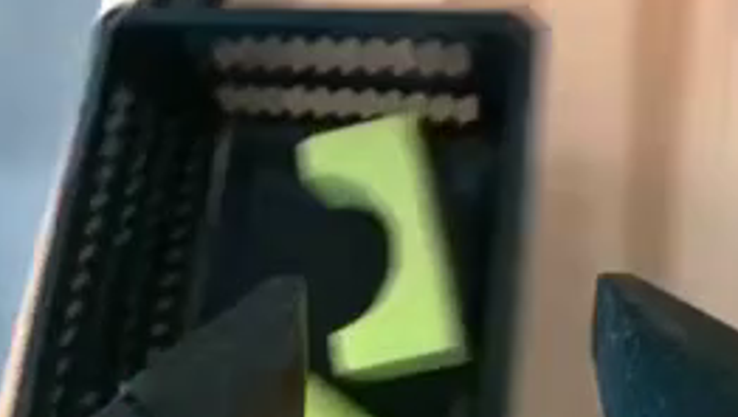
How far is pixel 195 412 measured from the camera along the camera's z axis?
0.235 ft

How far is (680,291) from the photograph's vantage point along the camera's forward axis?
238mm

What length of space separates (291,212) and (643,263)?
9.9 cm

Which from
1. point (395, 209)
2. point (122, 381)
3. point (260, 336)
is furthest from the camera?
point (122, 381)

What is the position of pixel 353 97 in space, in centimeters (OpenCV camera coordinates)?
(-0.4, -3.1, 25.1)

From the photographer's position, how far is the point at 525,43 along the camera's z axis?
0.21 m

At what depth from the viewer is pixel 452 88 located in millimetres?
237

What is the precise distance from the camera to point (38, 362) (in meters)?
0.22

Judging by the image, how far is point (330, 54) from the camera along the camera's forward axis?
9.20 inches

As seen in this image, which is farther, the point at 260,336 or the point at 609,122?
the point at 609,122

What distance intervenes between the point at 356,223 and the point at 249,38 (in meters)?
0.06

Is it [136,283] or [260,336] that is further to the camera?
[136,283]

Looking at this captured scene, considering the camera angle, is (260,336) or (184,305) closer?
(260,336)

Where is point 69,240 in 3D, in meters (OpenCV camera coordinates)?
(-0.075, 0.008, 0.228)

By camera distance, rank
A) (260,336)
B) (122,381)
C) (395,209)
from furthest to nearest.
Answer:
(122,381), (395,209), (260,336)

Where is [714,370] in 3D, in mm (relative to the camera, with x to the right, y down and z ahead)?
(30, 14, 79)

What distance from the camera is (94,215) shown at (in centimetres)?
23.5

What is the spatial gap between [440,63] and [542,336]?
3.04 inches

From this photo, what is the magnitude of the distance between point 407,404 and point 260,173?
8.0cm

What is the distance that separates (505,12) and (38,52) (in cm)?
129.3

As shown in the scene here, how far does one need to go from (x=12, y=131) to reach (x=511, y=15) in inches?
49.94

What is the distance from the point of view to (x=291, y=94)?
10.08 inches

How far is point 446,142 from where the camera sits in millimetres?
260
